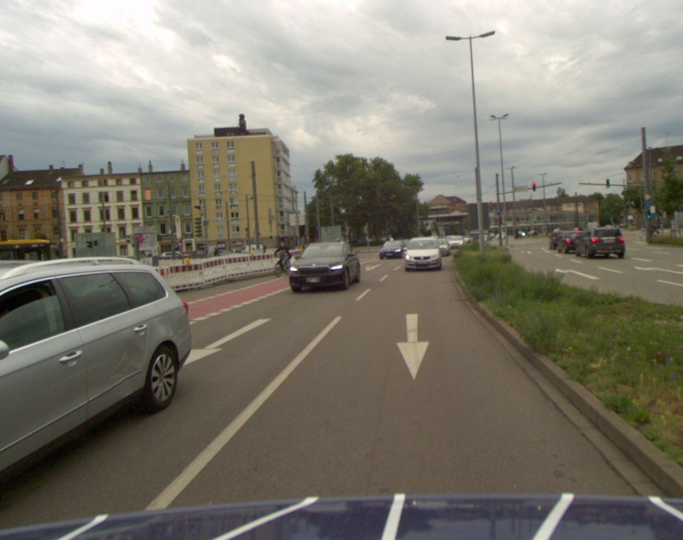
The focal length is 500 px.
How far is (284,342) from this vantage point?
8.84 meters

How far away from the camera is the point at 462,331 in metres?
9.42

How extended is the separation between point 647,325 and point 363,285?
11998 millimetres

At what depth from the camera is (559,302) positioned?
10.6 meters

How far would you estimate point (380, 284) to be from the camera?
744 inches

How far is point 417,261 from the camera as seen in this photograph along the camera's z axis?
79.8 ft

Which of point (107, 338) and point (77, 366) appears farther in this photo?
point (107, 338)

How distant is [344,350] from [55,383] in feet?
15.5

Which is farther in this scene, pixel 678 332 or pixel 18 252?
pixel 18 252

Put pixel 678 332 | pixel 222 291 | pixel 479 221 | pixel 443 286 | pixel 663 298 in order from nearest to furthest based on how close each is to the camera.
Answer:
pixel 678 332 → pixel 663 298 → pixel 443 286 → pixel 222 291 → pixel 479 221

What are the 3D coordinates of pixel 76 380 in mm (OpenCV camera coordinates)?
(-1862, 783, 3876)

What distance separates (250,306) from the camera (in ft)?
47.3

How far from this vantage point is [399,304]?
1318cm

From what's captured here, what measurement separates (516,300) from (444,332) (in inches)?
99.1

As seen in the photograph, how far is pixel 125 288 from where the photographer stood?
200 inches

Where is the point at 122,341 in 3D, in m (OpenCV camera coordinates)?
(-1.83, 0.60, 4.55)

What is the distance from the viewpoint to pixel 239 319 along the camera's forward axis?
1199 centimetres

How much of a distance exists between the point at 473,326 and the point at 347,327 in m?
2.52

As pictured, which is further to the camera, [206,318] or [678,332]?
[206,318]

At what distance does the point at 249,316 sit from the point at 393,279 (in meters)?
9.59

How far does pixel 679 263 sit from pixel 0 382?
24.4 metres

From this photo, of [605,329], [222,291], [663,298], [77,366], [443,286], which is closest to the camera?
[77,366]

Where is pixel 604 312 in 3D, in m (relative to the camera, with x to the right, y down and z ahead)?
(5.18, 0.83, 9.20)
